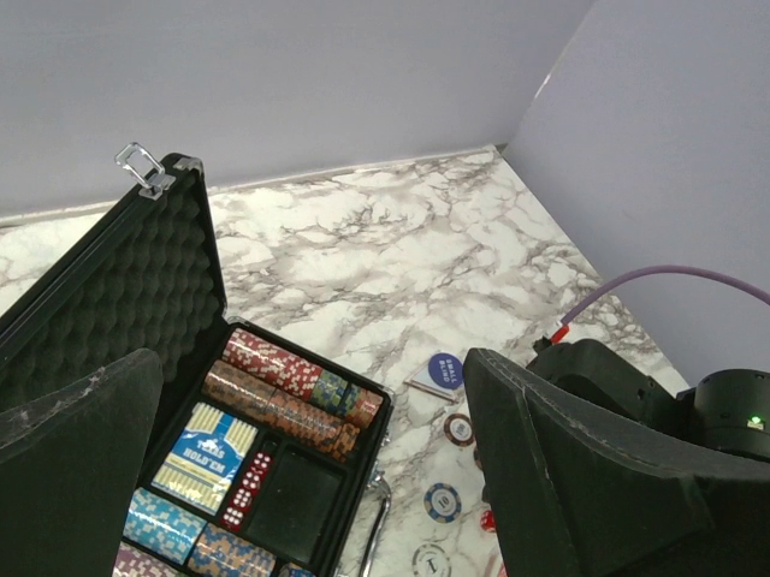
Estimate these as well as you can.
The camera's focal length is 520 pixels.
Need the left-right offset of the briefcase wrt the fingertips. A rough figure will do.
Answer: left: 8 centimetres
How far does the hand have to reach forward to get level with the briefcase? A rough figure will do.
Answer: around 11 centimetres
